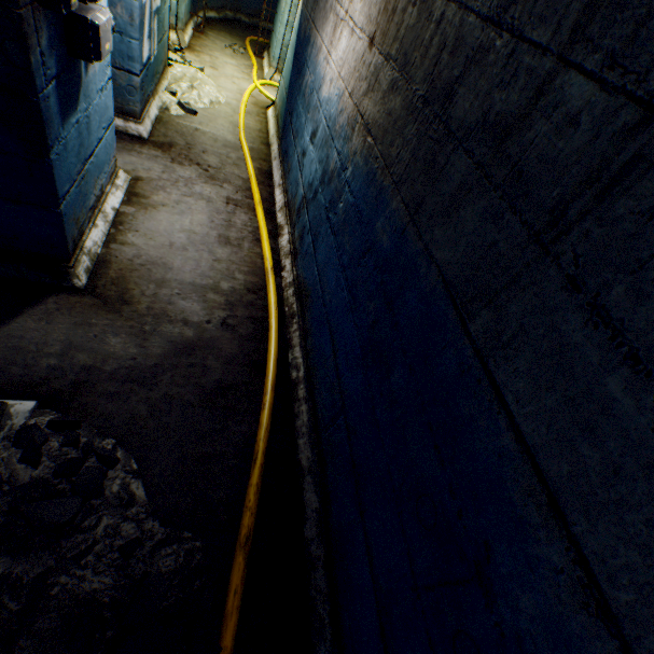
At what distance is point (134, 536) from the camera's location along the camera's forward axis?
1705 mm

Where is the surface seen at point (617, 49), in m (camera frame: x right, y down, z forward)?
(0.68, -0.65, 0.80)

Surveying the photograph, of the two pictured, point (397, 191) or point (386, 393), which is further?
point (397, 191)

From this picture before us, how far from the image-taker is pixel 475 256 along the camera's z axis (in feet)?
3.84

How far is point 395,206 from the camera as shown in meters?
1.70

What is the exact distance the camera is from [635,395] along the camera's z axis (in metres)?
0.71

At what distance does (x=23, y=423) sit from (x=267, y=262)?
220 centimetres

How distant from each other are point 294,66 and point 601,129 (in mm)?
5062

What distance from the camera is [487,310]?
1094 millimetres

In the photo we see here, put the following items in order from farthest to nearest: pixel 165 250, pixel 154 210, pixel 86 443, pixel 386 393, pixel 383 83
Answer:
pixel 154 210
pixel 165 250
pixel 383 83
pixel 86 443
pixel 386 393

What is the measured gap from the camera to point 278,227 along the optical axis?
3.86m

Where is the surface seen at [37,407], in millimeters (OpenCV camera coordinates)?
(-1646, 458, 1953)

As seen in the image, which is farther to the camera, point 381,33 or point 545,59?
point 381,33

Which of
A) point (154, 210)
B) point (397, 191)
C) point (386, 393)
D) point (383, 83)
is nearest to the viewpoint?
point (386, 393)

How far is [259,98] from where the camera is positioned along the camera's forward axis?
20.7ft

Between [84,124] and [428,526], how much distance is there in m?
3.09

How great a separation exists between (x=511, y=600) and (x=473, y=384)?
568 mm

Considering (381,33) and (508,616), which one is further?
(381,33)

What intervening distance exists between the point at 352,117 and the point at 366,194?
774mm

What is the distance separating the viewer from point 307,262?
2.97 m

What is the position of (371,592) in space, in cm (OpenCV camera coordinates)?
(19, 114, 149)

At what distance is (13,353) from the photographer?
2.08m

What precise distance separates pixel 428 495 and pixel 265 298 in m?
2.29
